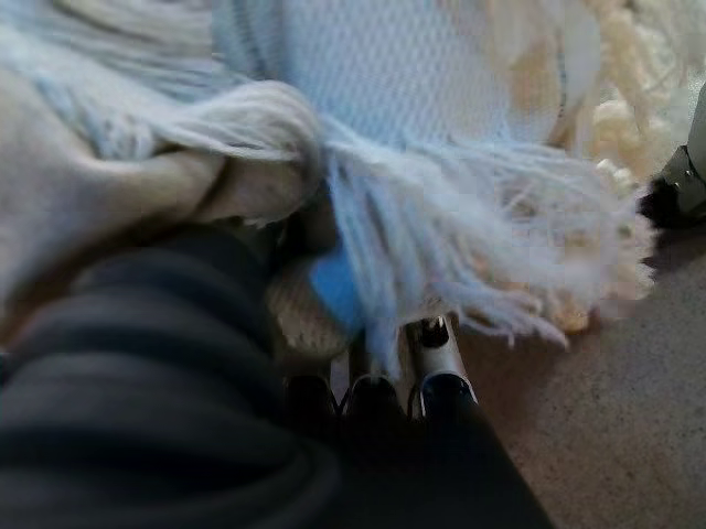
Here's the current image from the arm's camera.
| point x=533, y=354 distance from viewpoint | 33.5 cm. |
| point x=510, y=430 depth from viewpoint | 32.1 cm. |
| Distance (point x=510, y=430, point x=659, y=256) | 22.0 cm. |
